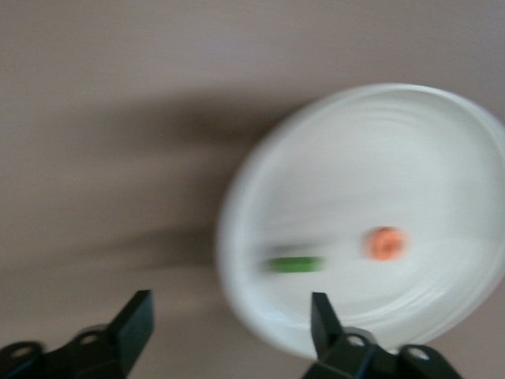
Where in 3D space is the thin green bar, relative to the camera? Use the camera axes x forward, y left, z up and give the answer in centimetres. (21.5, -2.8, -5.2)
